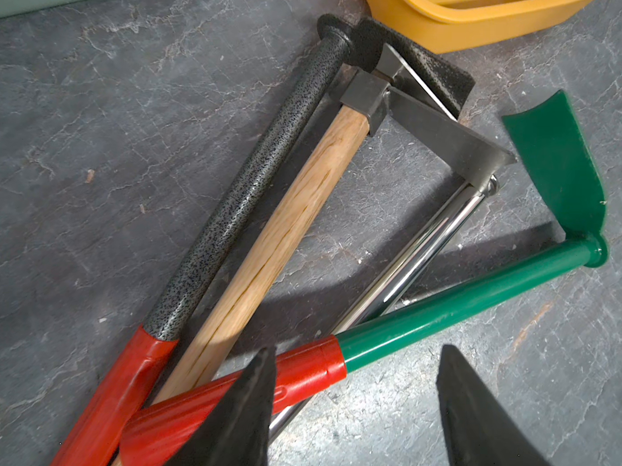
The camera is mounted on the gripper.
Prompt: If a strip of tape covers one side edge of the picture far enough to hide the green shaft at (371, 340) but not the speckled black shaft at (166, 318), which edge is it on: right or left?
Response: right

Prompt: Seen from the wrist camera, if a straight sideways move brings the gripper against the speckled black shaft at (166, 318), which side of the speckled black shaft at (166, 318), right or left, stays untouched?
Response: left

